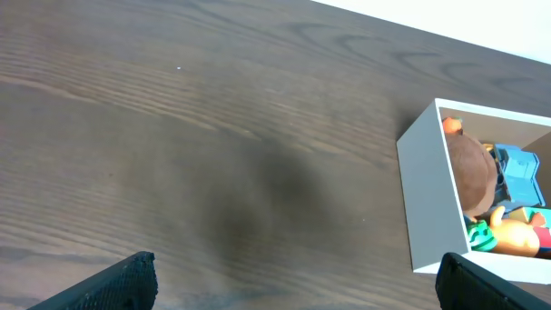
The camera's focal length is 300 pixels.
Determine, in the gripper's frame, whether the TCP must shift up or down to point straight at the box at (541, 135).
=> For pointing at the box at (541, 135), the required vertical shift in the gripper's own frame is down.
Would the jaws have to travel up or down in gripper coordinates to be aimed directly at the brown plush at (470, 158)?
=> In the tool frame, the vertical direction toward the brown plush at (470, 158) is down.
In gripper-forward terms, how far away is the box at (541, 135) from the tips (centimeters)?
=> Roughly 29.6 cm ahead of the tips.
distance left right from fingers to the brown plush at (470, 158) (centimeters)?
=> My estimate is 19.9 cm right.
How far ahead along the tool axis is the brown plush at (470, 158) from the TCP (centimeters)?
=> About 22.7 cm, forward only.
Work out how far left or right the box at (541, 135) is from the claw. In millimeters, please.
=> 331 mm right to line up with the box at (541, 135).
